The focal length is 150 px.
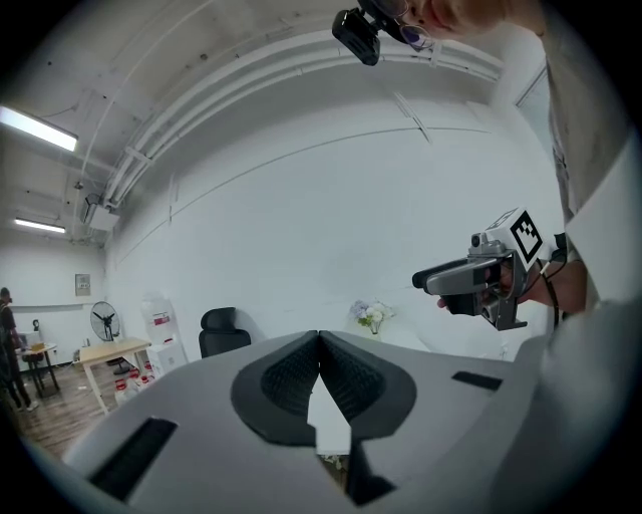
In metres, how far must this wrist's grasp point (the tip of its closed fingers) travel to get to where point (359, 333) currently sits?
0.784

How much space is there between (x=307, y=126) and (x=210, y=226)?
1.101 metres

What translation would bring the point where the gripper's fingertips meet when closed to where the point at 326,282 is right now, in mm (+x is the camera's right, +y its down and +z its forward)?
(25, 93, 743)

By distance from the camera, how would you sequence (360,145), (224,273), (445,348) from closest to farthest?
(445,348) → (360,145) → (224,273)

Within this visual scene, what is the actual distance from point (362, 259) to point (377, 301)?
0.249 meters

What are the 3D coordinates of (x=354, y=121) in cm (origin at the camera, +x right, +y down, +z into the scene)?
(25.5, -101.4, 89.9)

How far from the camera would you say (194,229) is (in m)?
1.089

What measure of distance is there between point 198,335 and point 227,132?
6.468 feet

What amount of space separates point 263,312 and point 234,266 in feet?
1.255

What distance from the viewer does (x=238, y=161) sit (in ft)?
3.442

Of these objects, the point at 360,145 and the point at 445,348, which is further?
the point at 360,145

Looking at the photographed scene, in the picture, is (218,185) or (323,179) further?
(218,185)

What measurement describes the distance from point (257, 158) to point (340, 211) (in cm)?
80.9

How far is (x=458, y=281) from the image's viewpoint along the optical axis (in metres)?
0.130

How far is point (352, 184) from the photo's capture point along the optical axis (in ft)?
2.841

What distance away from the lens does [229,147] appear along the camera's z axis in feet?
3.590

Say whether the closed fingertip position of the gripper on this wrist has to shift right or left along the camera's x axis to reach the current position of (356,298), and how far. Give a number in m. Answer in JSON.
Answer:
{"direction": "right", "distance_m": 0.192}

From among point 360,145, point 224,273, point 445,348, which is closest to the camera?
point 445,348

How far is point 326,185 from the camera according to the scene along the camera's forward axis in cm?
89.5

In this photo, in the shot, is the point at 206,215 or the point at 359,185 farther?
the point at 206,215

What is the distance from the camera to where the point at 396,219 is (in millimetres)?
807

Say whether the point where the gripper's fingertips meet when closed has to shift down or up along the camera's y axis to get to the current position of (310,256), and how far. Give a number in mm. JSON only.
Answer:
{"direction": "up", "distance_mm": 56}

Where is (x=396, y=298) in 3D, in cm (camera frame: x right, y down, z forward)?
(42.2, 23.2, 77.3)

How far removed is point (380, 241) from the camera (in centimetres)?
81.5

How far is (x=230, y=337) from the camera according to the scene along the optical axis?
0.828m

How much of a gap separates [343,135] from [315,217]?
2.172 ft

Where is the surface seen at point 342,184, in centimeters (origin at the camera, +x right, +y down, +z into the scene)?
(13.5, -45.0, 87.7)
